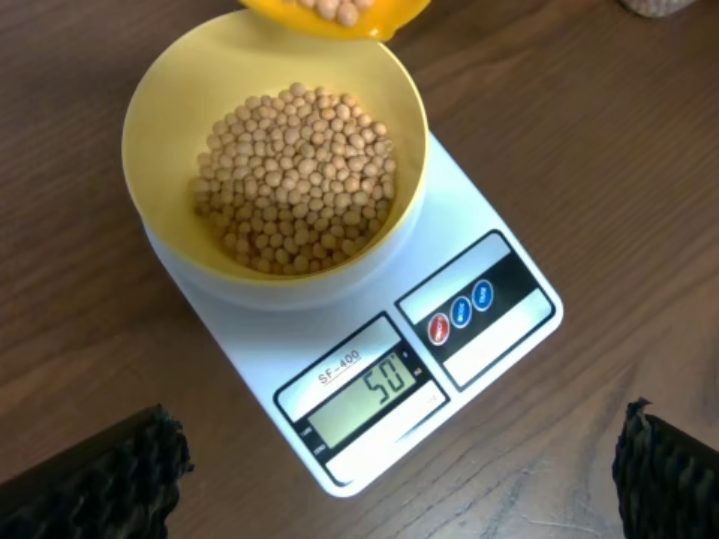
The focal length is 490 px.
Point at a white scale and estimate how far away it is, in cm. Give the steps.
Position in the image: (363, 367)
Edges: (240, 372), (481, 194)
Apparent size = sqrt((481 - 240)^2 + (372 - 194)^2) = 300 px
Actual size: about 15.1 cm
Distance from the camera = focal length * actual size / apparent size = 490 * 15.1 / 300 = 24.7 cm
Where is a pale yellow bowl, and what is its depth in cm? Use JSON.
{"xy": [240, 57], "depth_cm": 21.4}
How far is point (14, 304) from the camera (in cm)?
24.8
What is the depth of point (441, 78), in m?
0.298
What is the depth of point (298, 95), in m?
0.237
